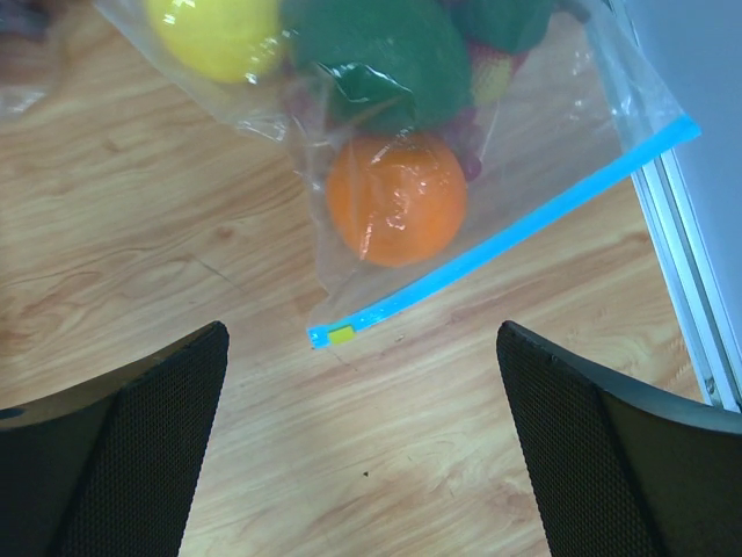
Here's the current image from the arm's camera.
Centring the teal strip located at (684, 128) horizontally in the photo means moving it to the left.
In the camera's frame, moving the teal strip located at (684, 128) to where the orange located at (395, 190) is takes 7.2 inches left, 2.0 inches down and 2.4 inches back.
